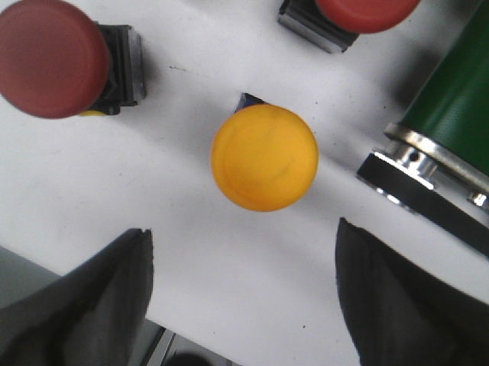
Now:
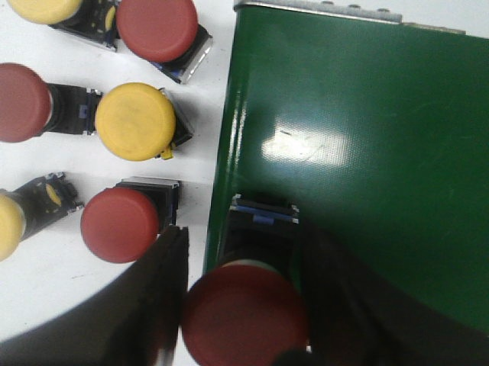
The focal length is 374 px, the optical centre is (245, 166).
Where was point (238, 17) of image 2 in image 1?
out of view
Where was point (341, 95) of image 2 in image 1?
out of view
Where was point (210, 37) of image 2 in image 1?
out of view
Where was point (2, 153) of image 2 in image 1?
out of view
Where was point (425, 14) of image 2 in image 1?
out of view
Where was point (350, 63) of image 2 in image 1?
out of view
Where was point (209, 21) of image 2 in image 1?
out of view
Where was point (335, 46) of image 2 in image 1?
out of view
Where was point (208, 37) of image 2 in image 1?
out of view
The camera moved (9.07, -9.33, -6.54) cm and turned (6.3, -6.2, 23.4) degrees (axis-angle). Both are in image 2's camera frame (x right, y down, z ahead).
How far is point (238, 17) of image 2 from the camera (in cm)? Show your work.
Match in image 1: out of view, so can't triangulate
Depth ~ 18.8 cm
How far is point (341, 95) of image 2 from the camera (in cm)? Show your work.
Match in image 1: out of view, so can't triangulate
Depth ~ 18.5 cm
